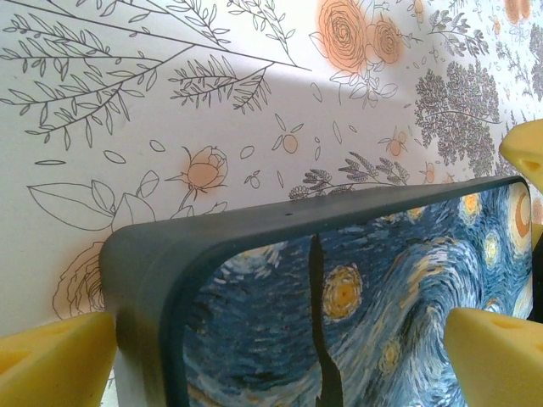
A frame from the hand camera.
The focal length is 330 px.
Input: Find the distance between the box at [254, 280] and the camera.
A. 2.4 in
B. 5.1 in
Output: A. 2.4 in
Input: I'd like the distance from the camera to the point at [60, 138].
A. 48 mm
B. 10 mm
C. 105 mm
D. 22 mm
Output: C. 105 mm
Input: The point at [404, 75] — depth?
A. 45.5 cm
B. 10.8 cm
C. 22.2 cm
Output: C. 22.2 cm
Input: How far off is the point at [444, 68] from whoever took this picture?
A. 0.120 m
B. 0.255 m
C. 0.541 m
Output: B. 0.255 m
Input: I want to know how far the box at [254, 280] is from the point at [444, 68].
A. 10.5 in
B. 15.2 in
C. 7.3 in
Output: A. 10.5 in
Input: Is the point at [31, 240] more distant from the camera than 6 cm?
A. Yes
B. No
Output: A. Yes
